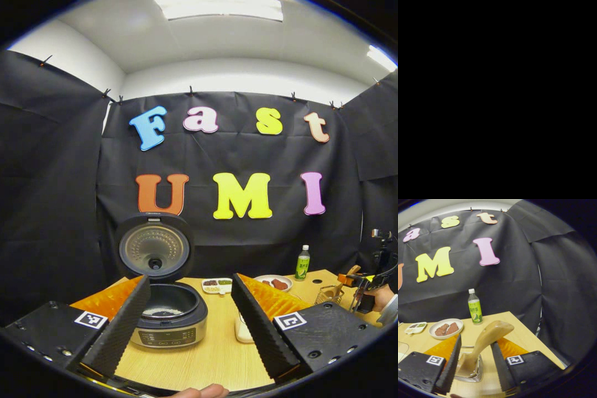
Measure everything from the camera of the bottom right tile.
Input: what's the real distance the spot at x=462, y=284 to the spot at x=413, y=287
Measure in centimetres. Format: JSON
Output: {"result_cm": 43.4}
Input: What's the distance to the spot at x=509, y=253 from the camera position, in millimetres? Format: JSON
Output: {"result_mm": 642}
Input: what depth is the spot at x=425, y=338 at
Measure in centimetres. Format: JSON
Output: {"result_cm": 27.6}
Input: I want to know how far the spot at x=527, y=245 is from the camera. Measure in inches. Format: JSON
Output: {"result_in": 25.4}
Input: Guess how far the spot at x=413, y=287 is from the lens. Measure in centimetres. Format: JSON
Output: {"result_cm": 46.6}
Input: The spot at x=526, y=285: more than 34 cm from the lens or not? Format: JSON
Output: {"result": true}
